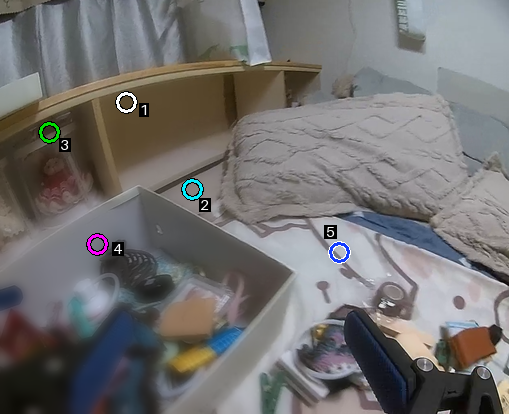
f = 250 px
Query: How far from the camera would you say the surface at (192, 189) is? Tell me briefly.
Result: Seen from the camera, the surface at (192, 189) lies at a depth of 61.9 centimetres.
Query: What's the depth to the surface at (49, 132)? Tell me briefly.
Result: The estimated depth of the surface at (49, 132) from the camera is 38.6 centimetres.
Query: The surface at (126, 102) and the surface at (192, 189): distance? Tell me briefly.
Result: The estimated distance from the surface at (192, 189) to the surface at (126, 102) is 39.0 centimetres.
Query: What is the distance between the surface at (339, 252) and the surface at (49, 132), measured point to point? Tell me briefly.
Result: The straight-line distance between the surface at (339, 252) and the surface at (49, 132) is 62.8 centimetres.
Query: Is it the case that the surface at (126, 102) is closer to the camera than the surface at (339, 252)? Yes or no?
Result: No
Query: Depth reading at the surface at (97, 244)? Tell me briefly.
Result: Relative to the camera, the surface at (97, 244) sits at a depth of 30.3 centimetres.
